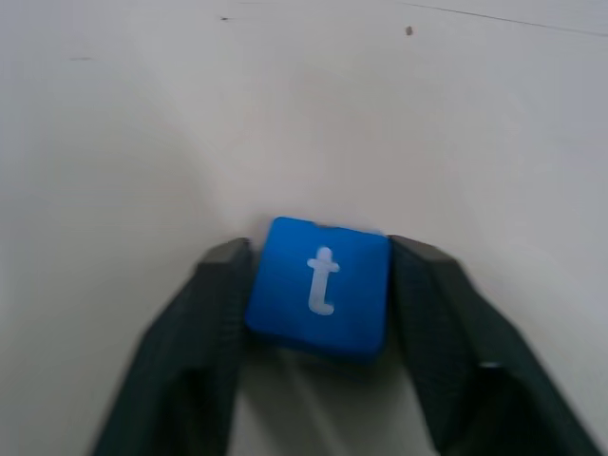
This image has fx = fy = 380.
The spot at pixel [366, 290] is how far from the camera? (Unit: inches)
About 3.5 in from the camera.
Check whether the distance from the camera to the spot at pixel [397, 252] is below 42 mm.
No.
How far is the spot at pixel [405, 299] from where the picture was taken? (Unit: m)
It's 0.090 m away.
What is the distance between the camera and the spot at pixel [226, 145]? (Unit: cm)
Its depth is about 11.9 cm.
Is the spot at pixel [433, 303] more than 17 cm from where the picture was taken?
No.
